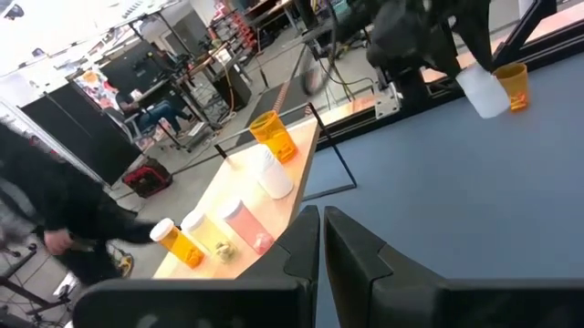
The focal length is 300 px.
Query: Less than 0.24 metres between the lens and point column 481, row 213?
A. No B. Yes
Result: A
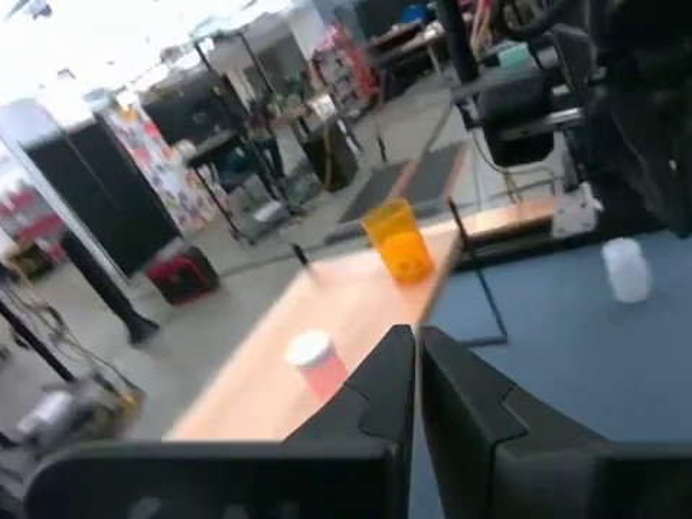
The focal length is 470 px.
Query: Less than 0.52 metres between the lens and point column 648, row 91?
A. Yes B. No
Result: A
